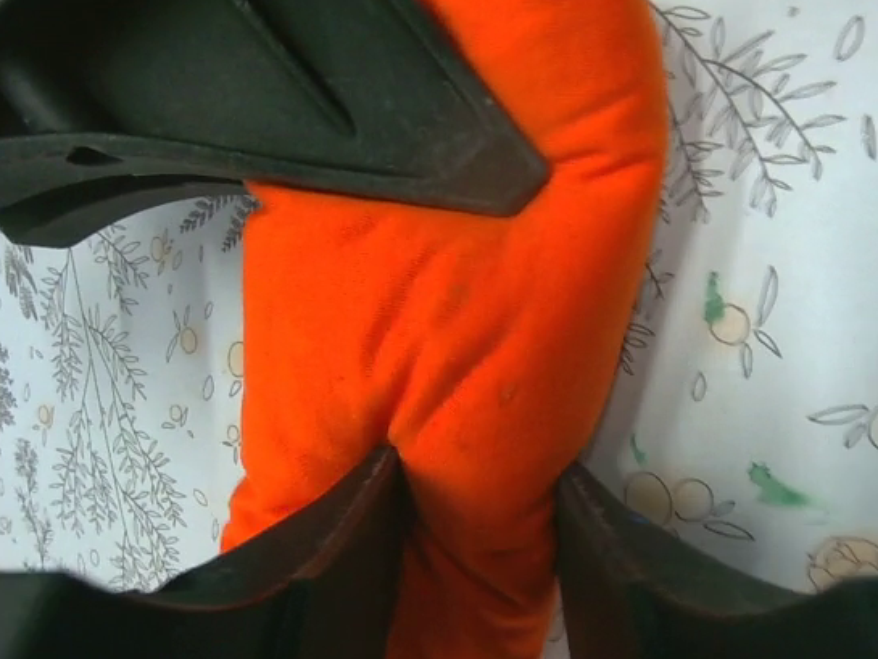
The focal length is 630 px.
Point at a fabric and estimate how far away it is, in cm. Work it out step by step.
Pixel: (456, 337)
Edges: (245, 312), (604, 407)
Span in pixels = √((604 - 245)² + (407 - 312)²) = 371 px
Actual span ≈ 8.0 cm
Distance from the camera = focal length · actual span / span in pixels = 630 · 8.0 / 371 = 13.6 cm
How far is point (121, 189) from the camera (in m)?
0.140
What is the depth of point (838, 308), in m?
0.123
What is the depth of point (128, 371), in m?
0.227
